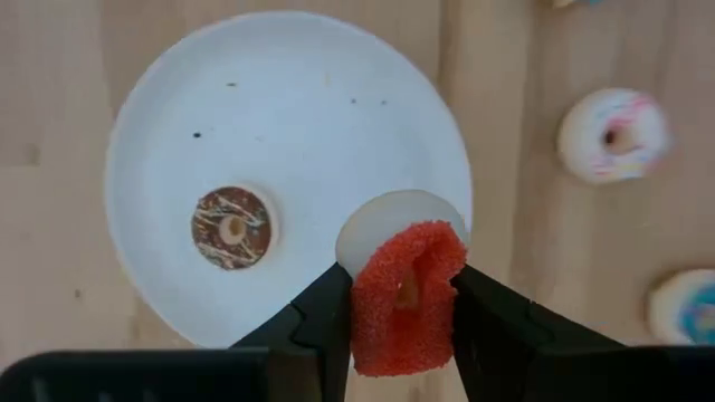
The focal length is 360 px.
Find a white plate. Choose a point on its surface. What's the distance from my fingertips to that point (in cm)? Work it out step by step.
Where the fingertips would meet: pixel (394, 267), depth ≈ 11.0 cm
White plate: pixel (321, 118), depth ≈ 19.9 cm
Forward = object depth − fingertip depth = 19.9 − 11.0 = 8.9 cm
Right of the fingertips ≈ -3.2 cm
Down from the fingertips ≈ -6.6 cm
Distance = √(forward² + right² + down²) = √(8.9² + (-3.2)² + (-6.6)²) = 11.5 cm
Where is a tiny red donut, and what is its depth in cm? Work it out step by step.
Location: (400, 341)
Edges: (394, 375), (416, 223)
Span in pixels = √((416 − 394)² + (375 − 223)²) = 154 px
True span ≈ 3.9 cm
Distance = focal length × true span ÷ span in pixels = 360 × 3.9 ÷ 154 = 9.1 cm
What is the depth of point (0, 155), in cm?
21.2
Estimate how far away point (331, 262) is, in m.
0.212
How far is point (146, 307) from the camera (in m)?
0.231
